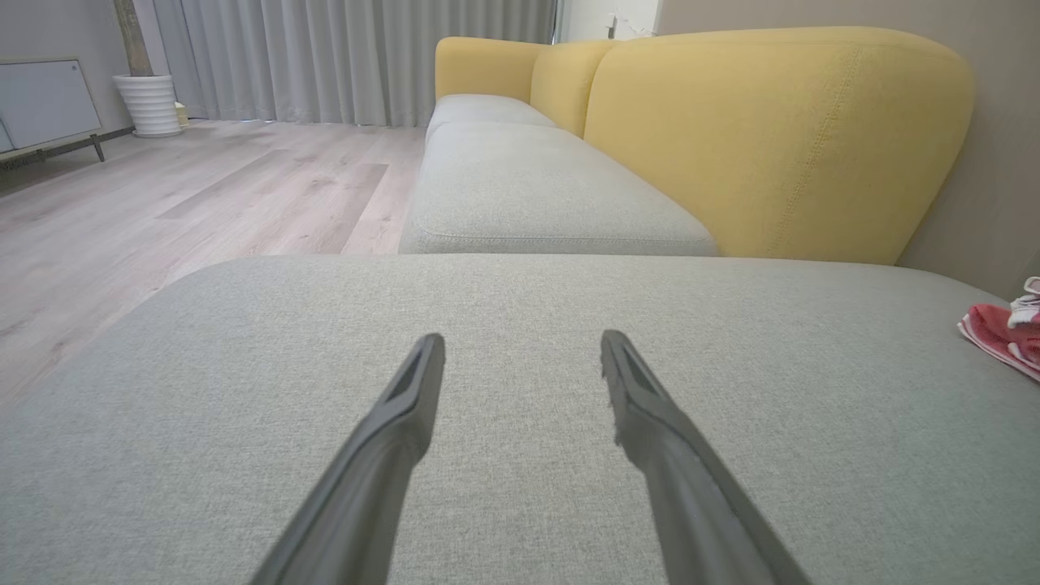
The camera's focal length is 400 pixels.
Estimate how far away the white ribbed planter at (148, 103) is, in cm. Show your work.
True size ≈ 30.1 cm
Edge pixels: (128, 111), (175, 95)
Size in pixels = √((175 - 128)² + (111 - 95)²) = 50 px
Depth = focal length × true size / size in pixels = 400 × 30.1 / 50 = 240.8 cm
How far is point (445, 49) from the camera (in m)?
2.47
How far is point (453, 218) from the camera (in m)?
0.64
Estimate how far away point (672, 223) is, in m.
0.70
